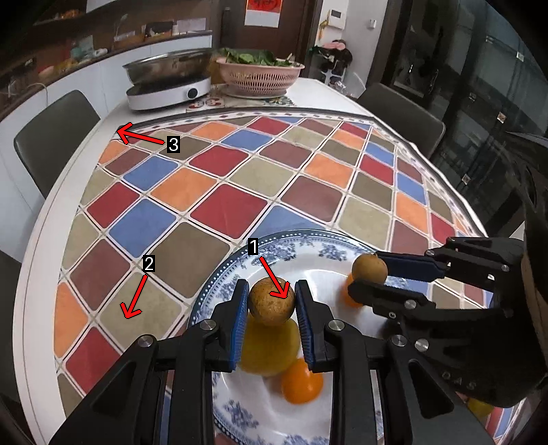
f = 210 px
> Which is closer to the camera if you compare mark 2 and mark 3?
mark 2
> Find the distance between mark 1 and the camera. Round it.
about 11 cm
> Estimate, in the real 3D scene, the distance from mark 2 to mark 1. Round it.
about 15 cm
